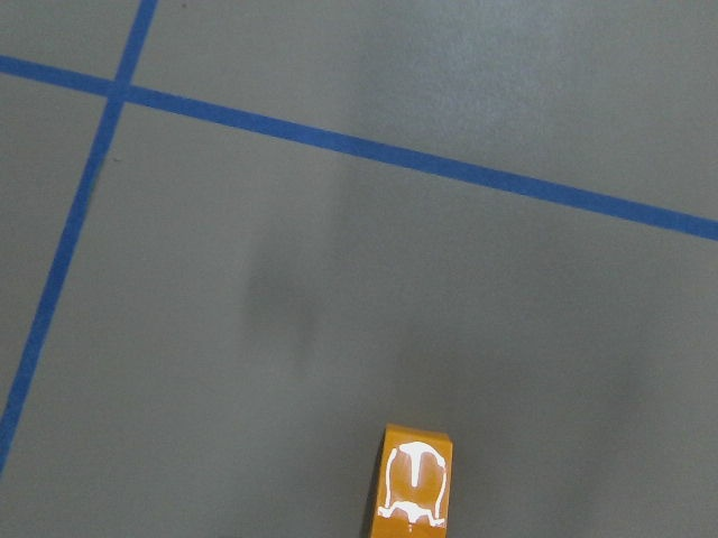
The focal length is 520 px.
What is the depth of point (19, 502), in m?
0.263
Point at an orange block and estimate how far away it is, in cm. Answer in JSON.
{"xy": [415, 471], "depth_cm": 23.1}
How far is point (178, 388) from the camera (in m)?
0.266
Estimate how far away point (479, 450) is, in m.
0.255
